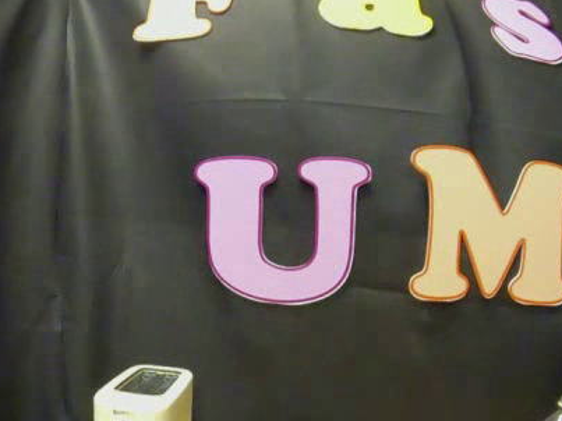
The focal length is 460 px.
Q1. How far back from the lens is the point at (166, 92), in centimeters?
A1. 90 cm

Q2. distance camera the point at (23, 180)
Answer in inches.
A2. 32 in

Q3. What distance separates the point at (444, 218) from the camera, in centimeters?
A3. 78 cm

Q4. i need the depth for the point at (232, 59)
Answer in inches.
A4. 35 in

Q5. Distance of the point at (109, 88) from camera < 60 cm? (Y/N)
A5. N

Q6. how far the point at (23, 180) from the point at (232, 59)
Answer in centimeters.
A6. 52 cm

